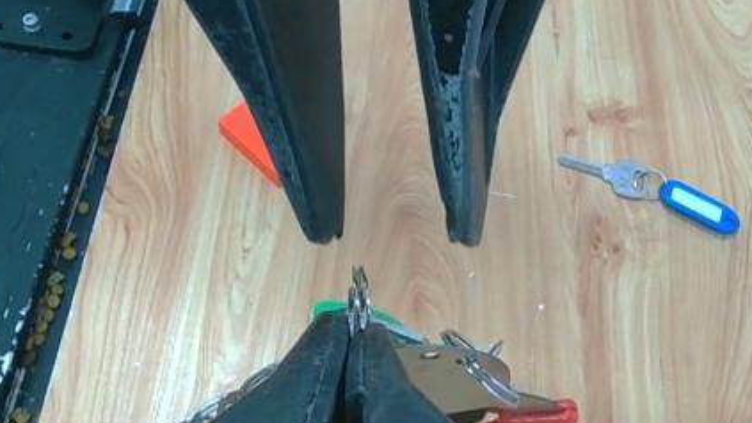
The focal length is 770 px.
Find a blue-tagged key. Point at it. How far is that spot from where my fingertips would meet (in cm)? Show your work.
Where the fingertips would meet: pixel (351, 337), depth: about 14.9 cm
Blue-tagged key: pixel (685, 199), depth: about 43.3 cm
Forward = object depth - fingertip depth = 43.3 - 14.9 = 28.4 cm
Right of the fingertips: about 17.9 cm
Down from the fingertips: about -4.3 cm
Total distance = sqrt(forward^2 + right^2 + down^2) = sqrt(28.4^2 + 17.9^2 + (-4.3)^2) = 33.8 cm
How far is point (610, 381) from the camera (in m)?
0.387
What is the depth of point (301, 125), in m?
0.149
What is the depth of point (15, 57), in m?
0.437
